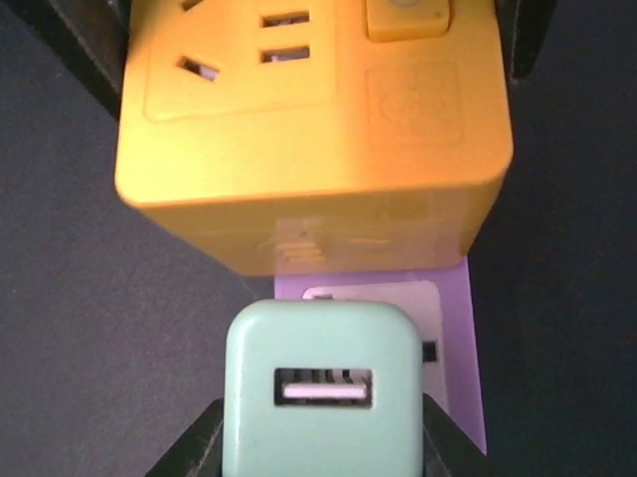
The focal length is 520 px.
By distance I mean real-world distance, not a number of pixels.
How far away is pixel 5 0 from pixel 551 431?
0.156 meters

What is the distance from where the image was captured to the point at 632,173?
0.524ft

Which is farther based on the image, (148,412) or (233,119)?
(148,412)

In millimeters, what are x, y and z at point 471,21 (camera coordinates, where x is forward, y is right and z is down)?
(76, 22, -32)

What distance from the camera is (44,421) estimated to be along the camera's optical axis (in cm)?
16.3

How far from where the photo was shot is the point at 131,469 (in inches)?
6.10

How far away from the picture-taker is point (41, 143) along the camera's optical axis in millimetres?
192

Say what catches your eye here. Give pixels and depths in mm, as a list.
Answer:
- green plug [325, 413]: 66 mm

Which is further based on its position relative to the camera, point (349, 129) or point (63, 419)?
point (63, 419)

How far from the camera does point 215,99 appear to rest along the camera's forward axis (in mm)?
80

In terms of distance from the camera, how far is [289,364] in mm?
68

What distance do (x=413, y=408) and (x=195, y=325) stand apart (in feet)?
0.364

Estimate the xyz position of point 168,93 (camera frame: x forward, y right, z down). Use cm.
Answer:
(8.2, -2.4, -2.3)

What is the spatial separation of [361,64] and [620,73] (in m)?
0.132

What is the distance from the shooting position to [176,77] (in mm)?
82

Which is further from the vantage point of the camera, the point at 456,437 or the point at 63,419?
the point at 63,419

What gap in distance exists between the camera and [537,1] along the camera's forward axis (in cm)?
7.5

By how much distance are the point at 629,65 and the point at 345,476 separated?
16.5cm
